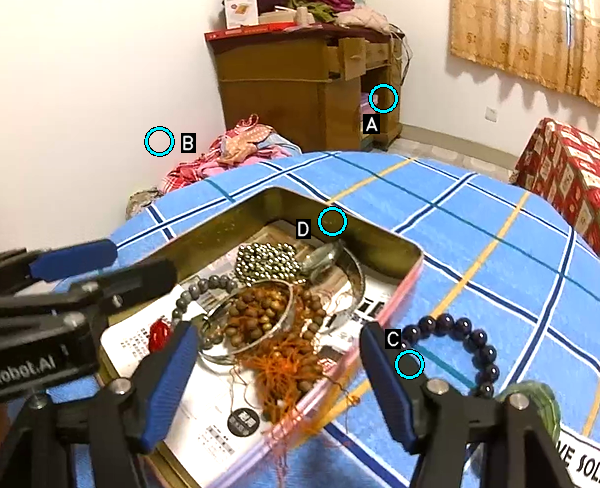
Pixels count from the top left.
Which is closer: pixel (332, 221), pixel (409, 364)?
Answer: Pixel (409, 364)
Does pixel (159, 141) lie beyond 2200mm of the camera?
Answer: Nope
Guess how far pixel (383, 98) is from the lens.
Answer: 1653mm
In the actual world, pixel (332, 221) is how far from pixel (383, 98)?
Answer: 1730mm
